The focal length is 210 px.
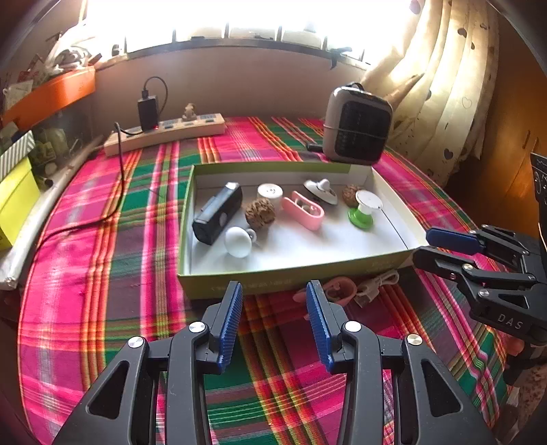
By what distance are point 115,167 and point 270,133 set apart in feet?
1.019

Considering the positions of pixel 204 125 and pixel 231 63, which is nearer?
pixel 204 125

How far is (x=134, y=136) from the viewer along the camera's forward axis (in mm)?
309

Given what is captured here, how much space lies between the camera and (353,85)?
290 mm

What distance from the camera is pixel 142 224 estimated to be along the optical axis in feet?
0.646

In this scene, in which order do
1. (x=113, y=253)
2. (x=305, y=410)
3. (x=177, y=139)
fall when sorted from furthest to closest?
(x=177, y=139) > (x=113, y=253) > (x=305, y=410)

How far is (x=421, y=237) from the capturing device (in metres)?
0.192

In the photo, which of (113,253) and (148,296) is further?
(113,253)

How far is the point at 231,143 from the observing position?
1.125 feet

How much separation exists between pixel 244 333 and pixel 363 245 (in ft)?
0.491

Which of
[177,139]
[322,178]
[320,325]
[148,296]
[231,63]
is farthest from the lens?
[231,63]

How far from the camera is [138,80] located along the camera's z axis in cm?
34.8

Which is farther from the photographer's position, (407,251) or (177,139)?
(177,139)

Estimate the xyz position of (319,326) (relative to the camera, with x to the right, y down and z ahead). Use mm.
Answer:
(20, 41, 84)

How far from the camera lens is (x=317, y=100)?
1.737ft

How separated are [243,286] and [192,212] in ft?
0.327

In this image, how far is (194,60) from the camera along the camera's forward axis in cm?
36.9

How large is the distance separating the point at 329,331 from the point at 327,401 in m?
0.085

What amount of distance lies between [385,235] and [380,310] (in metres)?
0.099

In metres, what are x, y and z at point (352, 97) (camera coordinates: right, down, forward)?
(0.120, -0.205, 0.257)

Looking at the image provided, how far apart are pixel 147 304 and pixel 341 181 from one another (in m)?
0.271

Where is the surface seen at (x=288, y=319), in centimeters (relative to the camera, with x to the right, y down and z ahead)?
(1.1, 6.6, 15.1)

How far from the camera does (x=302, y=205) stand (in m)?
0.228
